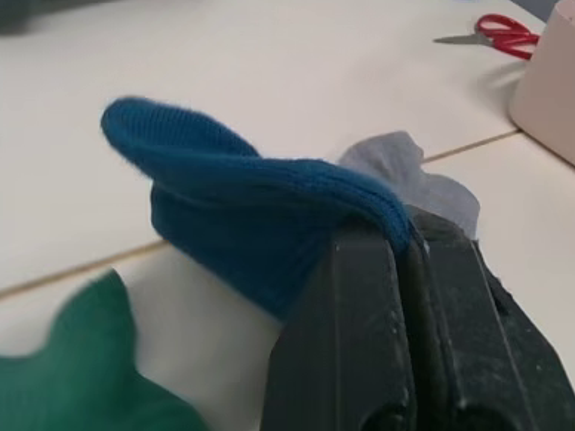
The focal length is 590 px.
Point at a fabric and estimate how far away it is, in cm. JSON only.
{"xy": [389, 157], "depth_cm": 35.3}
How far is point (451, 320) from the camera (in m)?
0.06
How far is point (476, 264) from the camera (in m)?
0.07
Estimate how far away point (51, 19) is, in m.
0.38
